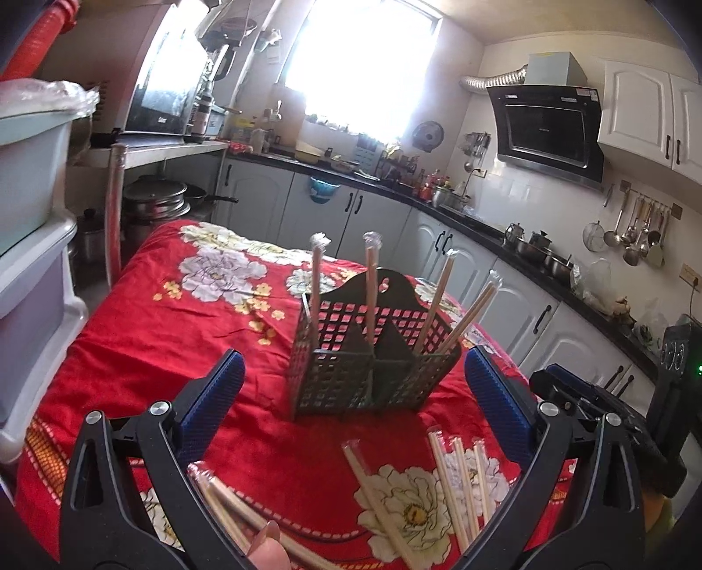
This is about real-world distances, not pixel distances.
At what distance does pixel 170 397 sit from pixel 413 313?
301 mm

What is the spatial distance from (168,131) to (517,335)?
135.7 centimetres

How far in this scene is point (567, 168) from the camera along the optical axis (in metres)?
1.09

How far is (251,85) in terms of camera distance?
1.49 metres

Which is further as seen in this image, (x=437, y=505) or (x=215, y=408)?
(x=437, y=505)

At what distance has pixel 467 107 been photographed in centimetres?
200.1

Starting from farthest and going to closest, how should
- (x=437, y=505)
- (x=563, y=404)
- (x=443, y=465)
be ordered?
(x=443, y=465)
(x=437, y=505)
(x=563, y=404)

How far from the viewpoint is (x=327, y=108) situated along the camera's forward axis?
182.5 centimetres

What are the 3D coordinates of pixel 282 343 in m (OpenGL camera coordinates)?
(-0.093, -0.088, -0.359)

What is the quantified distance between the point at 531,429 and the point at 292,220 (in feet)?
5.33

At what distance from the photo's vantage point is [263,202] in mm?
1474

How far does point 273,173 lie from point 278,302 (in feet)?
3.96

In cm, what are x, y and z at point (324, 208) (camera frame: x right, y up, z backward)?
(-15.4, 43.2, -159.8)

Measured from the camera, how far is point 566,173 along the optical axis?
43.93 inches

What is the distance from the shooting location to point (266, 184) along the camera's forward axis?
142.5 cm

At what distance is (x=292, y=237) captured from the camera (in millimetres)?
1635

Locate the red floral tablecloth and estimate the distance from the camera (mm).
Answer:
(184, 324), 313 mm

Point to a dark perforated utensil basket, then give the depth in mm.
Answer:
[373,364], 247 mm

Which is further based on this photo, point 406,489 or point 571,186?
point 571,186
